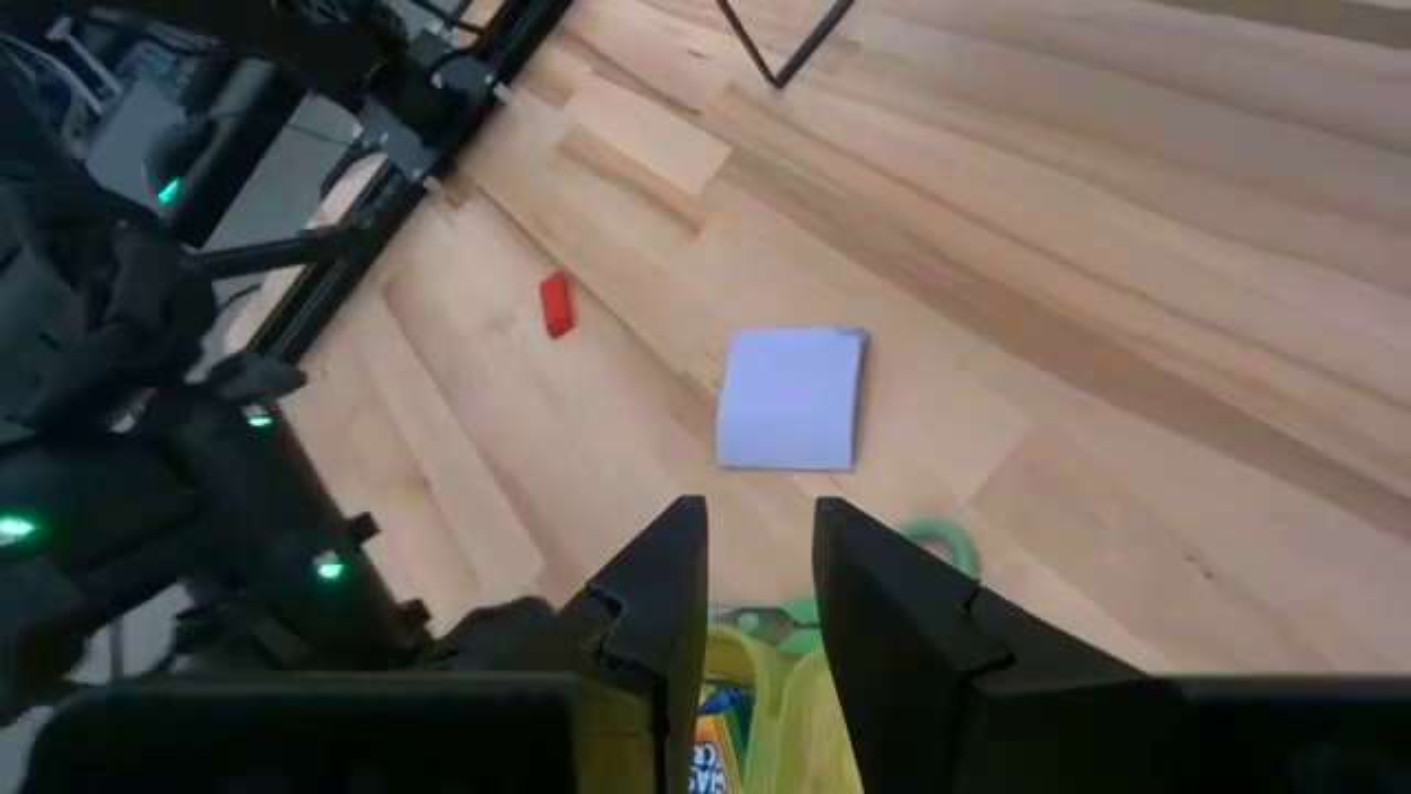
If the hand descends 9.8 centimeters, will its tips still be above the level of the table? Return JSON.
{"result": true}
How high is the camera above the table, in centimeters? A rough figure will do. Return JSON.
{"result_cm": 32}
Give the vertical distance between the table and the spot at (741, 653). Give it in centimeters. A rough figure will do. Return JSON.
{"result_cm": 2}
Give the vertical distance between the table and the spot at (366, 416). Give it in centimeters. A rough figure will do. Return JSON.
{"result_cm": 0}
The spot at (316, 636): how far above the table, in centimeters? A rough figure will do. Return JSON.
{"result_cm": 17}
